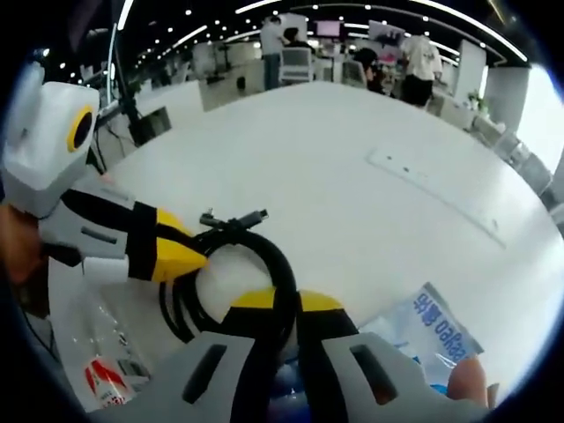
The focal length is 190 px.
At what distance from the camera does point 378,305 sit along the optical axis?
0.120m

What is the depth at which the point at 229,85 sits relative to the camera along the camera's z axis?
3851 mm

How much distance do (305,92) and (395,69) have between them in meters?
2.293

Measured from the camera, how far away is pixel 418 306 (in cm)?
9.9

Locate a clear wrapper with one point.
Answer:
(97, 352)

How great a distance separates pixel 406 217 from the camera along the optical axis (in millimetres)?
177

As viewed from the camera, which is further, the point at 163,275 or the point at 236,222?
the point at 236,222

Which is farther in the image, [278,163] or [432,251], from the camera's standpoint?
[278,163]

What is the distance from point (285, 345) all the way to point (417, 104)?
8.617ft

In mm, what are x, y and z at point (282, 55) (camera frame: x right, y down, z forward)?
(-48, -2091, 1952)

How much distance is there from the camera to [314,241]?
165mm

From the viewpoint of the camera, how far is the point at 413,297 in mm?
107

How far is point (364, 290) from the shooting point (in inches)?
5.11

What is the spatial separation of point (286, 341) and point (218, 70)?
5.292 meters

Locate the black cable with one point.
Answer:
(236, 264)

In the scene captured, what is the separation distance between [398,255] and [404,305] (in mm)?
55

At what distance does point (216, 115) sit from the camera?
421mm

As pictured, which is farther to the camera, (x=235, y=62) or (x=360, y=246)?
(x=235, y=62)

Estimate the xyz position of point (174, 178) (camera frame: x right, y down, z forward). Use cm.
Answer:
(-16.4, -4.3, 24.0)
